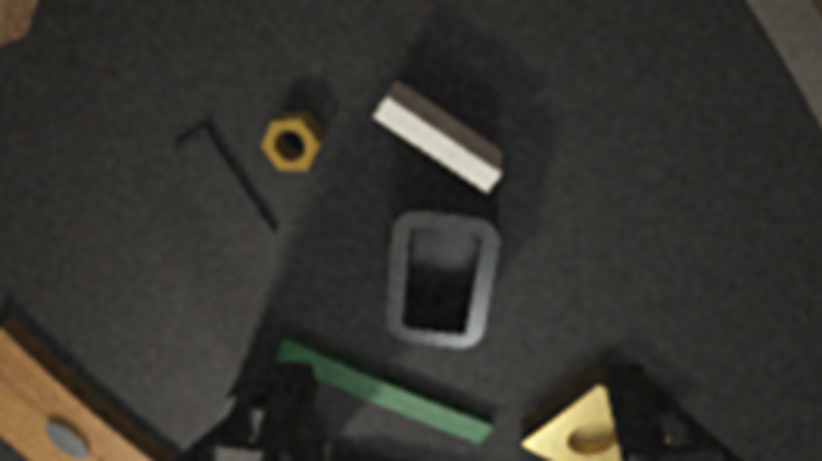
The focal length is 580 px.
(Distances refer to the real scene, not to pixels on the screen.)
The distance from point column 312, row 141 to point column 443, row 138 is 6.6cm.
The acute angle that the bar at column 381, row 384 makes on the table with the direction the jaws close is 28°.
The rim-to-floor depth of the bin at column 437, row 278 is 2.7cm.
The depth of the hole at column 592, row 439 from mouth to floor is 1.1cm.
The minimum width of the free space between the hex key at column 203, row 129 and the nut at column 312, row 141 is 2.7cm.
